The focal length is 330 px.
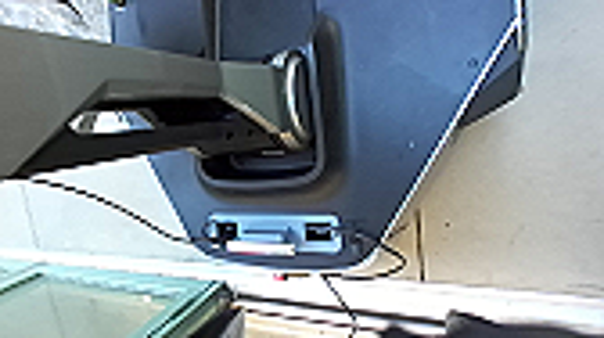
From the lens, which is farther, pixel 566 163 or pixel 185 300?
pixel 185 300

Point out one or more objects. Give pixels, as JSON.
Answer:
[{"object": "cable", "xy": [116, 206]}]

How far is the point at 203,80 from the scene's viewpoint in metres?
0.327

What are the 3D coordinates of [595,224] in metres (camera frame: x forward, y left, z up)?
(0.605, -0.548, -0.104)

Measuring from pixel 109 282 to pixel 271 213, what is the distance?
1.010 meters

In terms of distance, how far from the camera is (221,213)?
22.84 inches

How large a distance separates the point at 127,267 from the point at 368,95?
1.205m

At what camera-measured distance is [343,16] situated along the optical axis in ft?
1.503

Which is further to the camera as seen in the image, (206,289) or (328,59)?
(206,289)

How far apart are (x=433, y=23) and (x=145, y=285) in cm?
115.4

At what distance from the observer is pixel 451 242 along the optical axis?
0.704m

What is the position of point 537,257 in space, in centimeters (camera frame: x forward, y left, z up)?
(64.3, -46.8, -17.5)

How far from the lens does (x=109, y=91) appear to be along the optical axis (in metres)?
0.246

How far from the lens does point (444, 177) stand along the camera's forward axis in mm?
692

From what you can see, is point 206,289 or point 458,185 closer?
point 458,185

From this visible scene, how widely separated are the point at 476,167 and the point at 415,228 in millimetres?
187

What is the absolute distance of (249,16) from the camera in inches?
19.25

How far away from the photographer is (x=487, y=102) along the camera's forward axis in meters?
0.420
